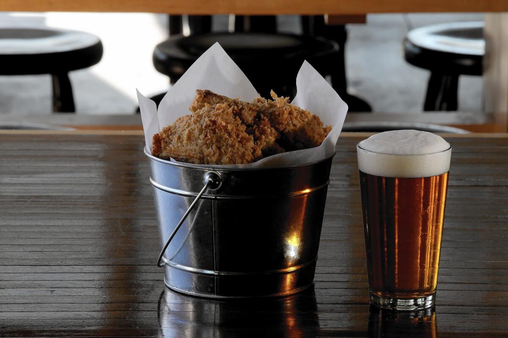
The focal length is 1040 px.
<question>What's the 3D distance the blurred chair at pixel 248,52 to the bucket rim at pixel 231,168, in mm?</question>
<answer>Approximately 1292 mm.</answer>
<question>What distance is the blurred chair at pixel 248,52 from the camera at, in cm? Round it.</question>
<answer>Roughly 216 cm.</answer>
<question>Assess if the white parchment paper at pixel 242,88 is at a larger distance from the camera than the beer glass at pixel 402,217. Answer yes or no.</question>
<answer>Yes</answer>
